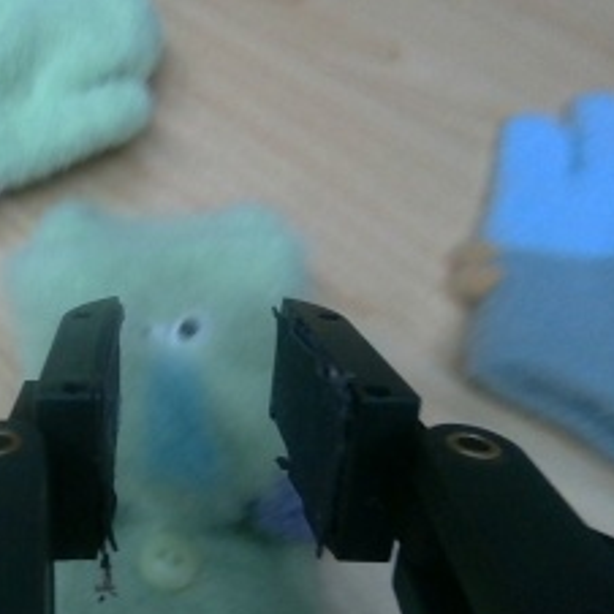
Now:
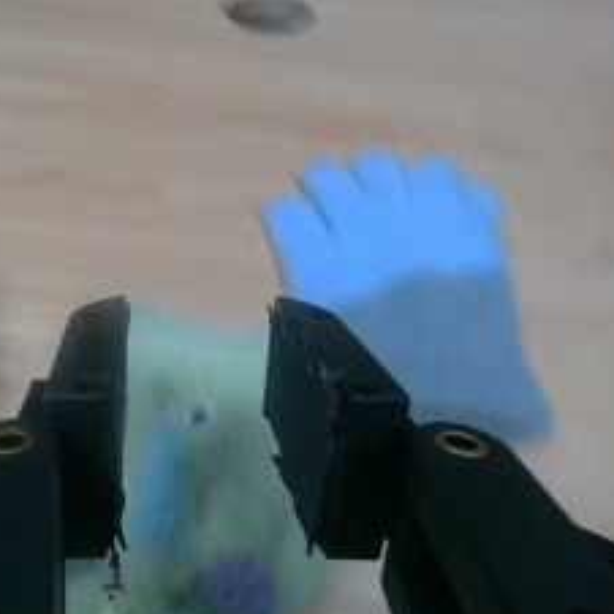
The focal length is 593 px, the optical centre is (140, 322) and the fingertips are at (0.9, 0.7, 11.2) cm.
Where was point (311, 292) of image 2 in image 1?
[510, 223]
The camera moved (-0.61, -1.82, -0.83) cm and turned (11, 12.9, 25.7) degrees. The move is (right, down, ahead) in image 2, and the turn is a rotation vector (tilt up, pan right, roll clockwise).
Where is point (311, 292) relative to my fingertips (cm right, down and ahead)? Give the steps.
In image 1: (510, 223)
Lens distortion: small
With the camera's turn undone = (510, 223) rotated by (-11, -12.9, -25.7) degrees = (296, 234)
Shift in y = 234 - 292 = -58 px
Pixels from centre = 234 - 322 = -88 px
Depth = (focal length * move down - pixels from centre * move ahead) / shift = (593 * (-1.82) - (-88) * (-0.83)) / (-58) = (-1079.26 - 73.04) / (-58) = -1152.3 / (-58) = 19.9 cm
Right of the camera = (x - centre x) * depth / focal length = (311 - 140) * 19.9 / 593 = 5.7 cm
Down from the camera = (y - centre y) * depth / focal length = (292 - 322) * 19.9 / 593 = -1.0 cm
From the fingertips = (right, down, depth) - fingertips = (5.7, -1.0, 19.9) - (0.9, 0.7, 11.2) = (4.8, -1.7, 8.7) cm
Would closing now pinch that exact spot? no
